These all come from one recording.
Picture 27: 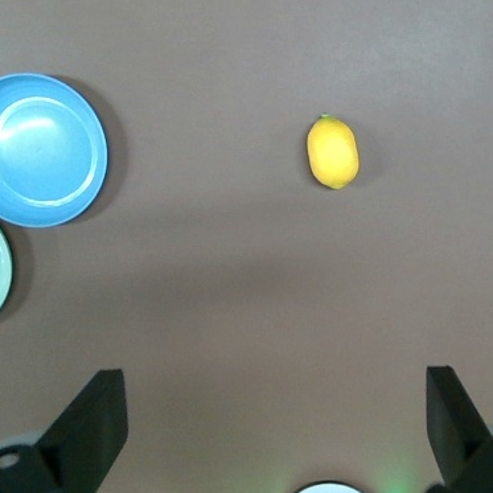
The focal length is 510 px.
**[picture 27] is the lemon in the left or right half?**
Right

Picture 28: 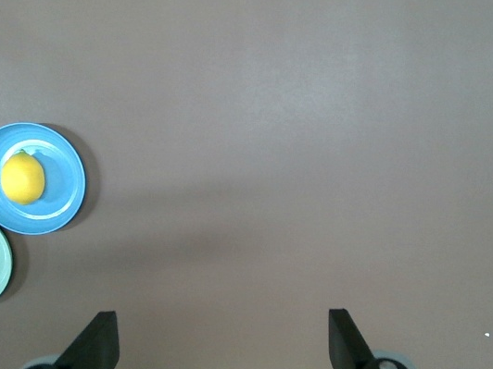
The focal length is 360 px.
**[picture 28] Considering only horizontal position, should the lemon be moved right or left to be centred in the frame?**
Right

